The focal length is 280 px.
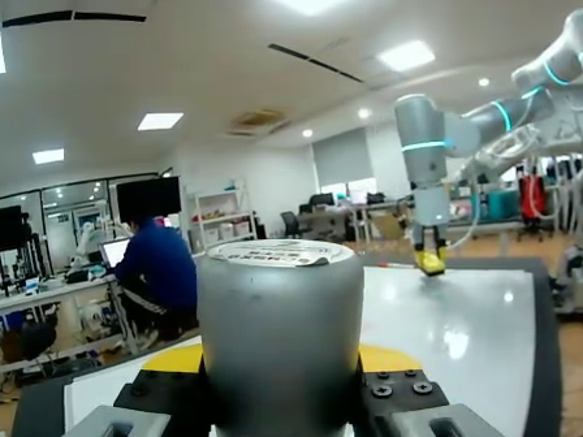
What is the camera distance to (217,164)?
533.0cm

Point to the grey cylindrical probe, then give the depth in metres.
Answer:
[280,298], 0.065 metres

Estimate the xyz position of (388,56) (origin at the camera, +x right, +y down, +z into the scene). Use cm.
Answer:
(117.1, -196.3, 276.6)

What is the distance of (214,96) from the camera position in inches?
132.37

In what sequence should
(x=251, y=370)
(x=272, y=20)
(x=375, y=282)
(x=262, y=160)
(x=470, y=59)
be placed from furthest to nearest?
1. (x=262, y=160)
2. (x=470, y=59)
3. (x=272, y=20)
4. (x=375, y=282)
5. (x=251, y=370)

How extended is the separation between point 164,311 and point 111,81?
2479mm

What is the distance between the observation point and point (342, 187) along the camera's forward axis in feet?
19.80

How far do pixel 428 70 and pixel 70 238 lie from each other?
6984 mm

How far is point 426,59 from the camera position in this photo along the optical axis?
2.79 metres

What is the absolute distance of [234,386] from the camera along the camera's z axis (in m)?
0.07

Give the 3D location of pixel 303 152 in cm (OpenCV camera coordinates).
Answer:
(30.1, -159.2, 654.5)

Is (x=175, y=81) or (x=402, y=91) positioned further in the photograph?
(x=402, y=91)

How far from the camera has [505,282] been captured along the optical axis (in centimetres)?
49.0

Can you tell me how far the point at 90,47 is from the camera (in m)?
1.56

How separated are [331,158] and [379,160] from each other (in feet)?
3.65

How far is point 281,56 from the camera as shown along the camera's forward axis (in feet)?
8.72

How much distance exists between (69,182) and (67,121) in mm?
2449

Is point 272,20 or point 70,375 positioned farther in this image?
point 272,20
